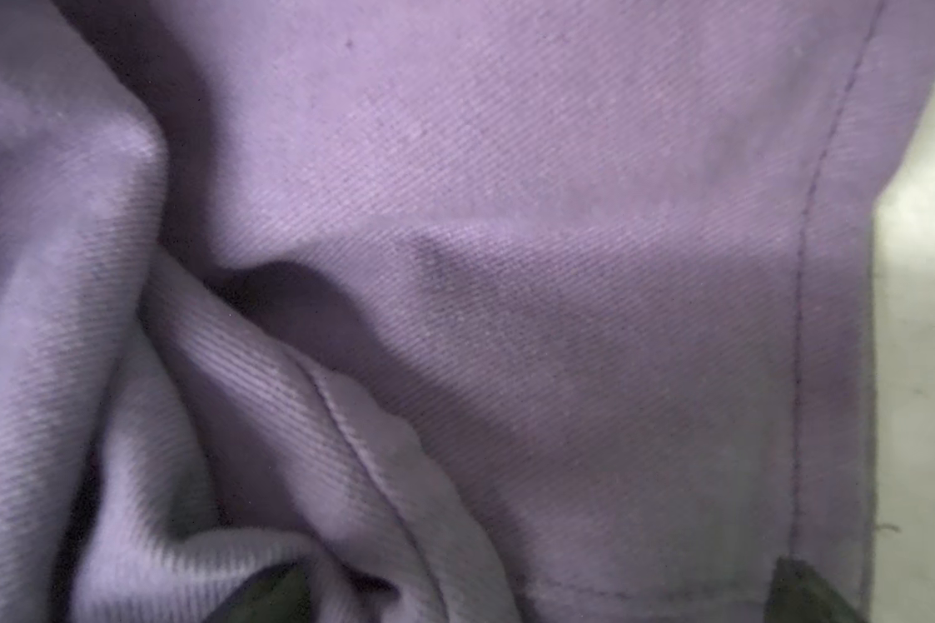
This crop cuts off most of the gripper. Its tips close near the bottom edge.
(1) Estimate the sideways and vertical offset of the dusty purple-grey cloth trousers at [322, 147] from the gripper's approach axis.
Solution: 0.038 m to the left, 0.062 m up
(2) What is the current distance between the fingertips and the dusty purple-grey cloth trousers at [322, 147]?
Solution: 0.081 m
